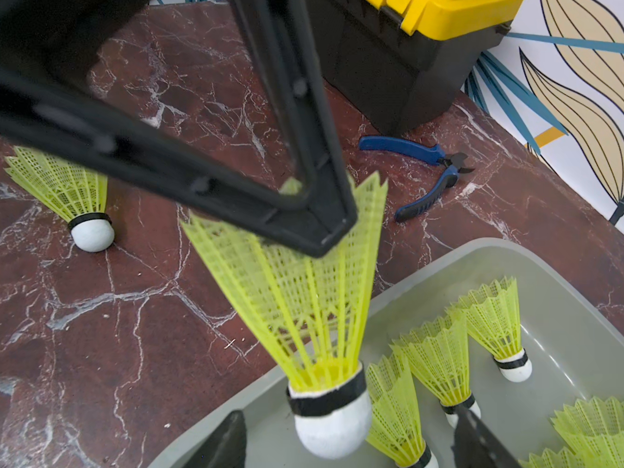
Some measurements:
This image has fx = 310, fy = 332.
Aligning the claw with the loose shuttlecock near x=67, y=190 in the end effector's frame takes 21.7 cm left and 1.8 cm up.
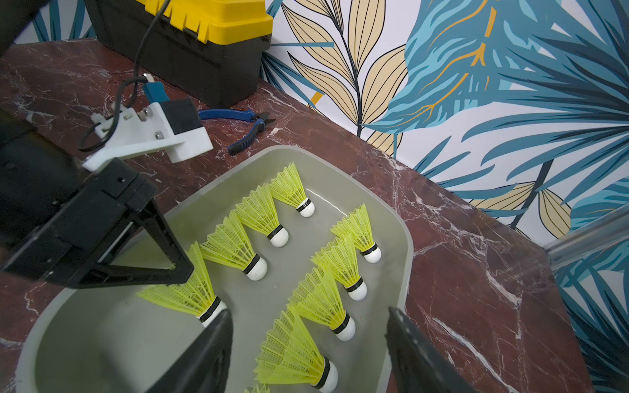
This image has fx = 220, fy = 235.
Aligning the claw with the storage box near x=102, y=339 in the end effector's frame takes 18.8 cm left and 11.1 cm down.
